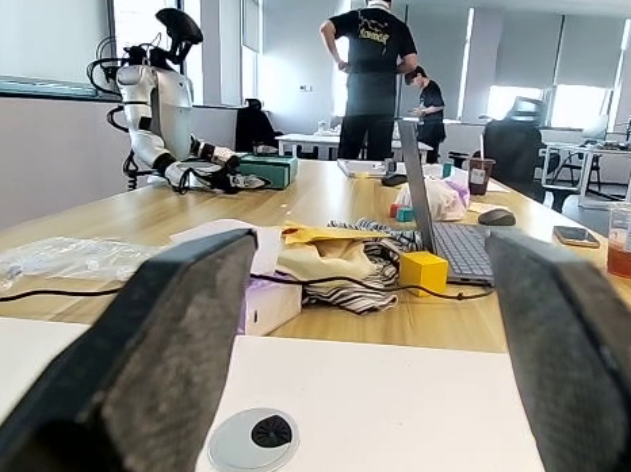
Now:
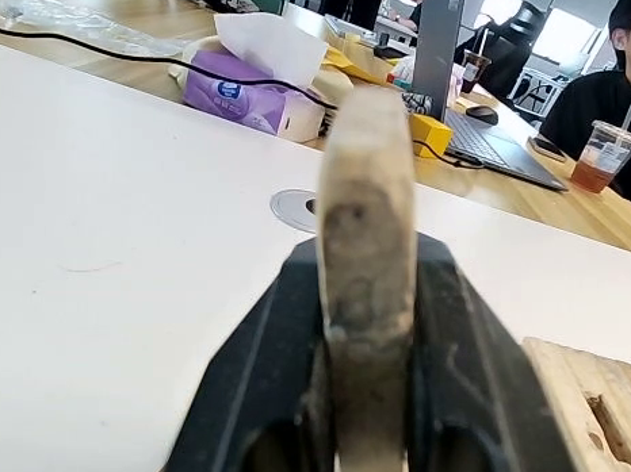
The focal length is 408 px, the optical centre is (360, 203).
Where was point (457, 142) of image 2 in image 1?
[462, 266]
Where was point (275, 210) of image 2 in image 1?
[211, 454]
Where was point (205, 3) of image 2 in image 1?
[219, 190]
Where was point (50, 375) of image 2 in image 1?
out of view
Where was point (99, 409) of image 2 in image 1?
out of view
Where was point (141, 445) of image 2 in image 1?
out of view
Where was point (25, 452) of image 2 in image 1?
out of view
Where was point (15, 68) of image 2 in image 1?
out of view
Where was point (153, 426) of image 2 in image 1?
out of view
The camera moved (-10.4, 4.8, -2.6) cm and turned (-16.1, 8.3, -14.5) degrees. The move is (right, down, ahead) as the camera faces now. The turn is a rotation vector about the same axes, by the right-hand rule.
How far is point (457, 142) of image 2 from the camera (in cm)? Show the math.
Match in image 1: (462, 266)
Lens distortion: small
Without the rotation = (462, 266) rotated by (16.1, -8.3, 14.5) degrees = (397, 167)
Parallax in x = 397 - 457 = -60 px
Pixels from centre = 397 - 360 = 37 px
Depth = (focal length * move right - pixels from centre * move ahead) / parallax = (408 * (-10.4) - 37 * (-2.6)) / (-60) = (-4243.2 - (-96.2)) / (-60) = -4147 / (-60) = 69.1 cm
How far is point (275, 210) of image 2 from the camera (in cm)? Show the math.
Match in image 1: (211, 454)
Lens distortion: small
Without the rotation = (211, 454) rotated by (16.1, -8.3, 14.5) degrees = (118, 280)
Parallax in x = 118 - 275 = -157 px
Pixels from centre = 118 - 360 = -242 px
Depth = (focal length * move right - pixels from centre * move ahead) / parallax = (408 * (-10.4) - (-242) * (-2.6)) / (-157) = (-4243.2 - 629.2) / (-157) = -4872.4 / (-157) = 31.0 cm
